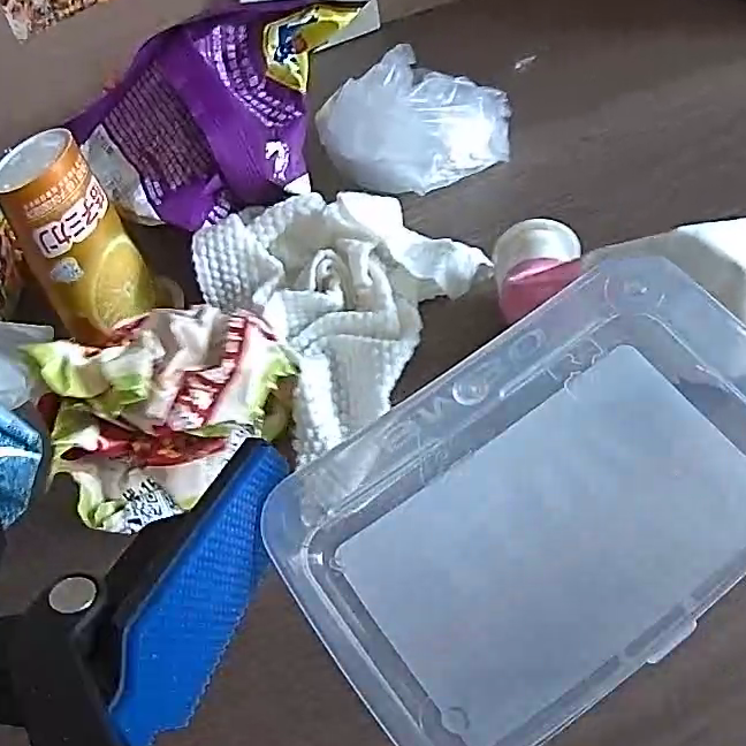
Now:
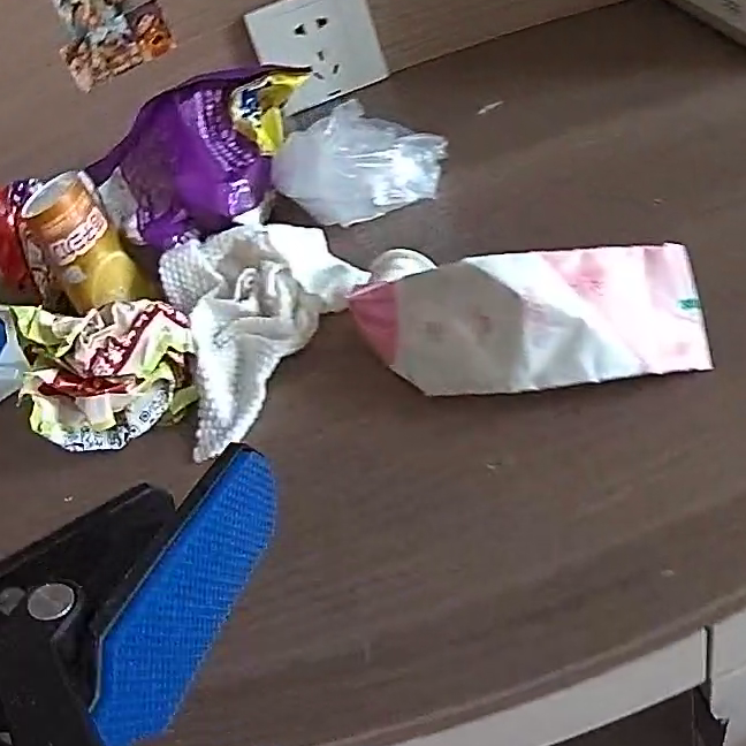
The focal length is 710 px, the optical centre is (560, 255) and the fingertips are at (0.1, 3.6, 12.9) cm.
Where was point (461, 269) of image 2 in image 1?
[677, 241]
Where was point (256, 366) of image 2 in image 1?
[371, 376]
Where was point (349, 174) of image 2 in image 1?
[430, 131]
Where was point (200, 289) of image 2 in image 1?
[250, 280]
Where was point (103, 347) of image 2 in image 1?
[182, 388]
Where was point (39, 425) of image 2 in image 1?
[90, 514]
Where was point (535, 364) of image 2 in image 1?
out of view
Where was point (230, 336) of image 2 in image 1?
[313, 339]
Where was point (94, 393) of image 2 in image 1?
[181, 458]
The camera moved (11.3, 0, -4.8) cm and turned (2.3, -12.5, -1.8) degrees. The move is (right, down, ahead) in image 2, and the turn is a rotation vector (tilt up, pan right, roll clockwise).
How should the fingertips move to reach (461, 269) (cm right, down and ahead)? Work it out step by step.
Same point in image 1: (677, 241)
Lens distortion: small
With the camera's turn undone = (677, 241) rotated by (-2.3, 12.5, 1.8) degrees = (845, 276)
Shift in x = 845 − 461 = 384 px
Pixels from centre = 845 − 560 = 285 px
Depth = (focal length × move right − pixels from centre × move ahead) / shift = (710 × 11.3 − 285 × (-4.8)) / 384 = (8023 − (-1368)) / 384 = 9391 / 384 = 24.5 cm
Right of the camera = (x − centre x) × depth / focal length = (461 − 560) × 24.5 / 710 = -3.4 cm
Down from the camera = (y − centre y) × depth / focal length = (269 − 255) × 24.5 / 710 = 0.5 cm
Offset = (right, down, depth) − fingertips = (-3.4, 0.5, 24.5) − (0.1, 3.6, 12.9) = (-3.5, -3.1, 11.6) cm
If I closed now, would that point be between the fingertips? no
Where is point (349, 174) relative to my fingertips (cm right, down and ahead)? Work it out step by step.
Same point in image 1: (430, 131)
Lens distortion: small
With the camera's turn undone = (430, 131) rotated by (-2.3, 12.5, 1.8) degrees = (590, 160)
Shift in x = 590 − 349 = 241 px
Pixels from centre = 590 − 560 = 30 px
Depth = (focal length × move right − pixels from centre × move ahead) / shift = (710 × 11.3 − 30 × (-4.8)) / 241 = (8023 − (-144)) / 241 = 8167 / 241 = 33.9 cm
Right of the camera ≈ -10.5 cm
Down from the camera ≈ -4.0 cm
Offset = (right, down, depth) − fingertips = (-10.5, -4.0, 33.9) − (0.1, 3.6, 12.9) = (-10.6, -7.6, 21.0) cm
If I closed now, would that point be between the fingertips? no
